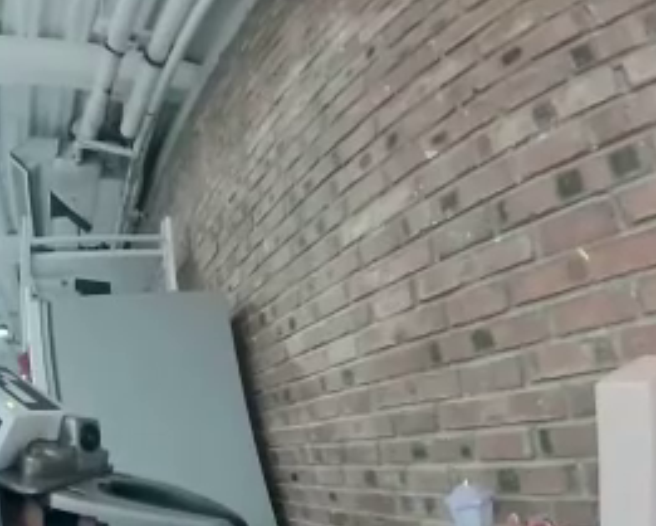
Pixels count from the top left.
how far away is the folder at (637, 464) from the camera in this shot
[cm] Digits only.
16.8
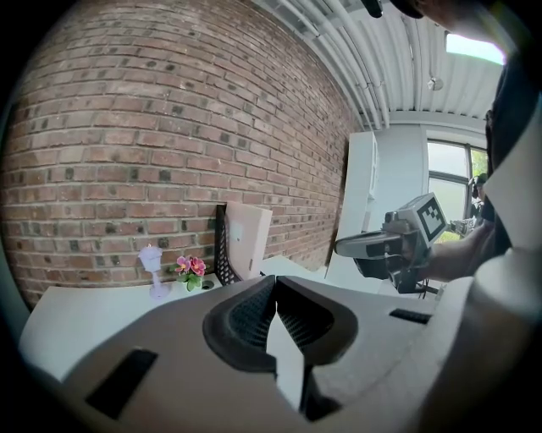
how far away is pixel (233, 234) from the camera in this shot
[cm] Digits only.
43.1
